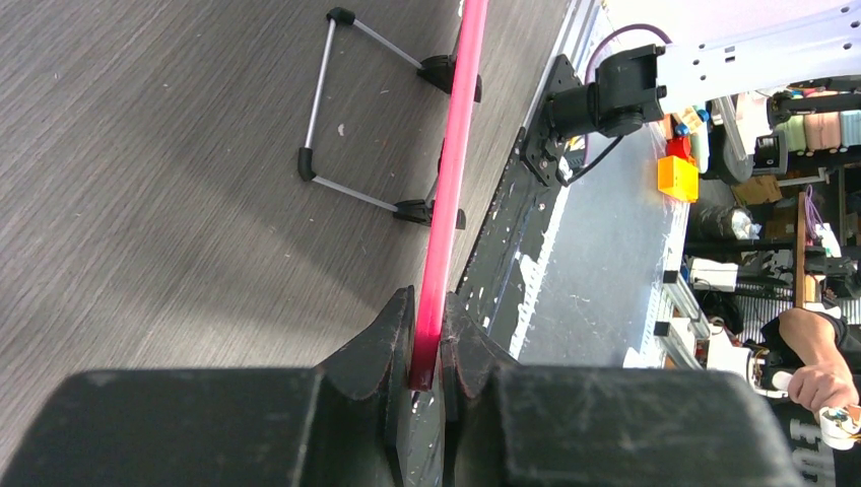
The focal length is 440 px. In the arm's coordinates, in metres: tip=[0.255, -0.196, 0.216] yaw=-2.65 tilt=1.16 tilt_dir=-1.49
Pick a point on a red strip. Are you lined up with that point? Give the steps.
Red strip: at (435, 281)
Going straight down, the gripper lands at: (224, 299)
Error right in the picture ≈ -0.026 m (measured in the arm's xy plane; from this camera angle, the point appears right of the landing spot)
Error up in the picture ≈ 0.004 m
Picture right, in the arm's axes = (cos(yaw), sin(yaw)) = (cos(-2.65), sin(-2.65)) = (-0.882, -0.472)
Picture up, in the arm's axes = (-sin(yaw), cos(yaw)) = (0.472, -0.882)
Move = error right × picture right + error up × picture up = -0.026 × (-0.882, -0.472) + 0.004 × (0.472, -0.882) = (0.025, 0.009) m
Goal = tip + move = (0.255, -0.196) + (0.025, 0.009) = (0.280, -0.187) m
Length of the move = √(0.025² + 0.009²) = 0.027 m
Lined up (within 0.02 m)? 0.027 ≥ 0.02, so no
